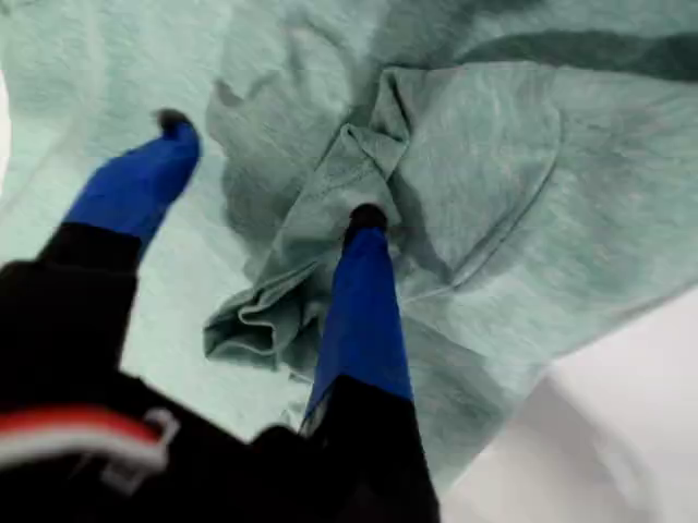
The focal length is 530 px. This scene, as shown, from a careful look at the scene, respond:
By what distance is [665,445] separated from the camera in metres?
0.186

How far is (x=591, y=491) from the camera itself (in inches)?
8.09

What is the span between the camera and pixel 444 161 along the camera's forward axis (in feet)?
0.506

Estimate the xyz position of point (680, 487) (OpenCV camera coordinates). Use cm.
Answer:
(11.8, 8.0, 19.0)

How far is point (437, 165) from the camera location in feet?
0.508

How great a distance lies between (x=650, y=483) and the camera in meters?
0.194

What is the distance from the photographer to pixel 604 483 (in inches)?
7.91

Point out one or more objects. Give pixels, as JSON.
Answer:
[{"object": "bunched sleeve", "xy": [326, 218]}]

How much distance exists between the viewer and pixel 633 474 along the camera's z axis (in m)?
0.195

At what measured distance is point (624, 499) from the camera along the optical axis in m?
0.201
